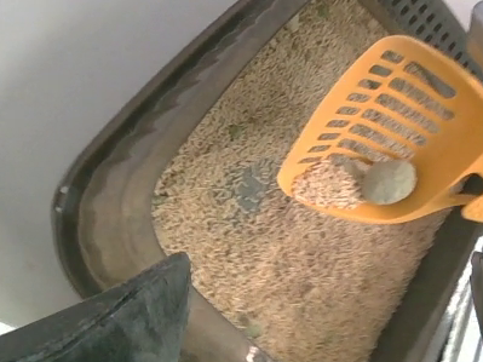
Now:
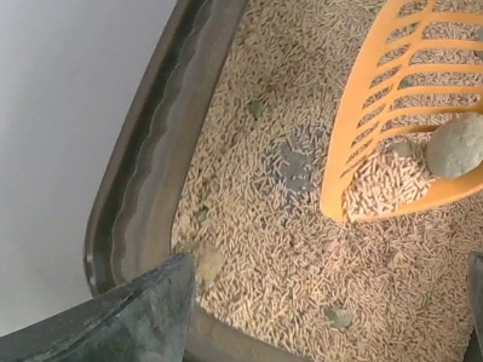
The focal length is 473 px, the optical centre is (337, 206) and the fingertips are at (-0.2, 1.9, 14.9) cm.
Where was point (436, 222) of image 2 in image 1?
[352, 273]
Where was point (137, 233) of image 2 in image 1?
[128, 173]
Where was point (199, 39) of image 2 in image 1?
[222, 53]
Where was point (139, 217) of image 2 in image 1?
[133, 162]
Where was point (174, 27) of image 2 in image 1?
[202, 40]
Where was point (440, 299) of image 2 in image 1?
[339, 340]
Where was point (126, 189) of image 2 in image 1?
[119, 144]
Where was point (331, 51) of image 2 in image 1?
[308, 110]
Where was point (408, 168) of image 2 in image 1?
[347, 182]
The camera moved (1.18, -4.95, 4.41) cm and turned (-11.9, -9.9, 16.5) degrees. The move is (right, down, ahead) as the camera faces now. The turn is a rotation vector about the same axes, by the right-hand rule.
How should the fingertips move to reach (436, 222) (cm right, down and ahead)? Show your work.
In image 1: (352, 273)
Lens distortion: small
With the camera's turn undone = (352, 273) rotated by (11.9, 9.9, -16.5) degrees = (439, 157)
Disparity in y = 157 - 222 = -65 px
Pixels from centre = 157 - 206 = -49 px
Depth = (focal length · move down - pixels from centre · move ahead) / disparity = (473 · (-4.95) - (-49) · 4.41) / (-65) = (-2341.35 - (-216.09)) / (-65) = -2125.26 / (-65) = 32.7 cm
Right of the camera = (x - centre x) · depth / focal length = (436 - 337) · 32.7 / 473 = 6.8 cm
Down from the camera = (y - centre y) · depth / focal length = (222 - 206) · 32.7 / 473 = 1.1 cm
Offset = (right, down, depth) - fingertips = (6.8, 1.1, 32.7) - (-0.2, 1.9, 14.9) = (7.0, -0.8, 17.8) cm
Between the fingers? no
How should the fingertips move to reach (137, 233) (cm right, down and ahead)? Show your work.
In image 1: (128, 173)
Lens distortion: small
With the camera's turn undone = (128, 173) rotated by (11.9, 9.9, -16.5) degrees = (201, 126)
Disparity in y = 126 - 233 = -107 px
Pixels from centre = 126 - 206 = -80 px
Depth = (focal length · move down - pixels from centre · move ahead) / disparity = (473 · (-4.95) - (-80) · 4.41) / (-107) = (-2341.35 - (-352.8)) / (-107) = -1988.55 / (-107) = 18.6 cm
Right of the camera = (x - centre x) · depth / focal length = (137 - 337) · 18.6 / 473 = -7.9 cm
Down from the camera = (y - centre y) · depth / focal length = (233 - 206) · 18.6 / 473 = 1.1 cm
Offset = (right, down, depth) - fingertips = (-7.9, 1.1, 18.6) - (-0.2, 1.9, 14.9) = (-7.7, -0.8, 3.7) cm
Between the fingers? no
